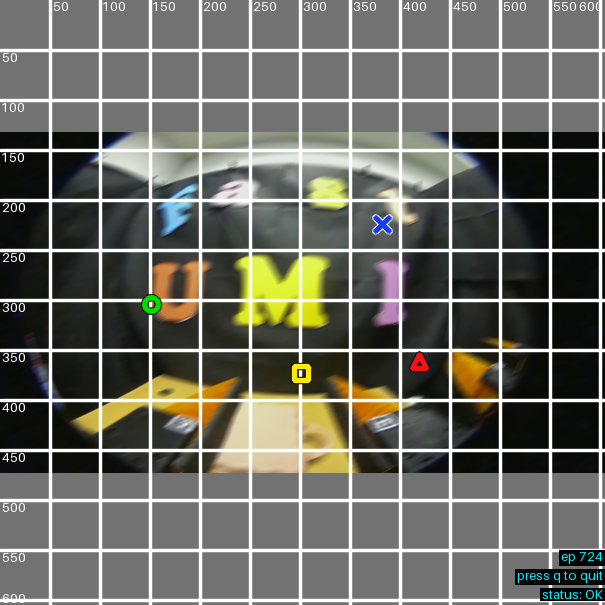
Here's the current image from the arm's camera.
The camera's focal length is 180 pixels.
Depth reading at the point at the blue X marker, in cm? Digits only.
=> 66.3
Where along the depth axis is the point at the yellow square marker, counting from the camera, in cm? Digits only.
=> 60.9
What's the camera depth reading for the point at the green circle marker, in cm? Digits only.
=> 55.3
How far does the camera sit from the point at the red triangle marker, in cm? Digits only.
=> 63.5
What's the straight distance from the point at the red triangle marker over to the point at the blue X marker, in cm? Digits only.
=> 73.2
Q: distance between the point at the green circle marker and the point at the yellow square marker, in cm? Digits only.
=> 73.6
